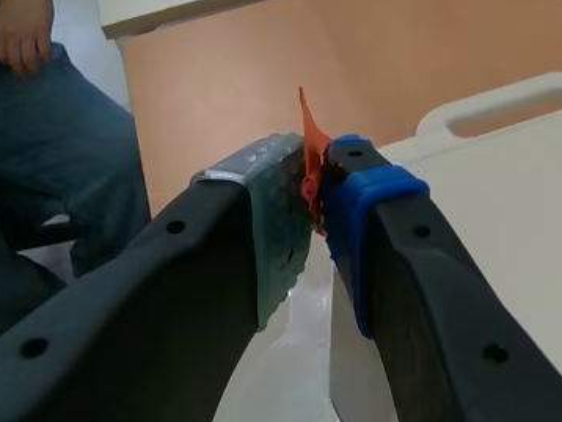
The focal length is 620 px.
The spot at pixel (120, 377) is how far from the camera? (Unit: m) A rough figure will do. ~0.08 m
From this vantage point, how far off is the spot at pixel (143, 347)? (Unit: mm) ~80 mm
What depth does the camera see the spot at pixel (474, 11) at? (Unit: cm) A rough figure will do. ~77 cm
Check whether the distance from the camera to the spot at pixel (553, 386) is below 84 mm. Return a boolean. True
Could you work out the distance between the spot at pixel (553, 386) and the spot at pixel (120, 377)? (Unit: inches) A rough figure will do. ~2 in
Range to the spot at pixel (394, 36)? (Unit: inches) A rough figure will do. ~30 in
